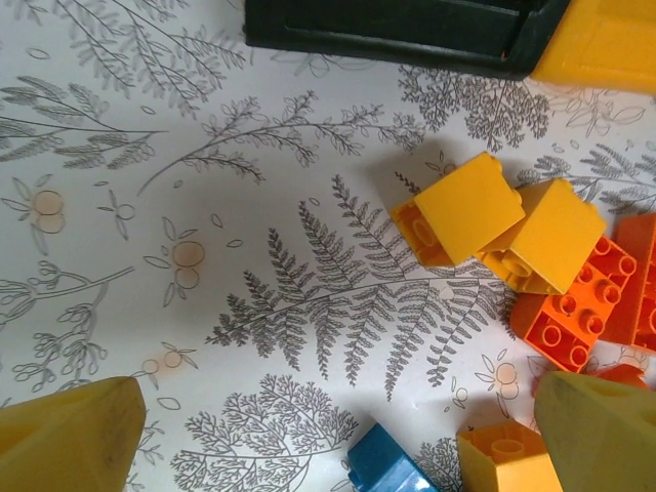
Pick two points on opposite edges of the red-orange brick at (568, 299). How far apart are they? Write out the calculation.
Actual size: about 5.9 cm
Opposite edges: (540, 351), (601, 238)
Apparent size = sqrt((601 - 540)^2 + (351 - 238)^2) = 128 px
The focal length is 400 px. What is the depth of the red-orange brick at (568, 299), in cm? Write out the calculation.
Distance = focal length * actual size / apparent size = 400 * 5.9 / 128 = 18.4 cm
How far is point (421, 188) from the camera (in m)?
0.188
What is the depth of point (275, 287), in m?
0.172
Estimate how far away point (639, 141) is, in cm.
21.3
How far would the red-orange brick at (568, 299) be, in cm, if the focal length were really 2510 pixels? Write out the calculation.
Distance = focal length * actual size / apparent size = 2510 * 5.9 / 128 = 115.7 cm
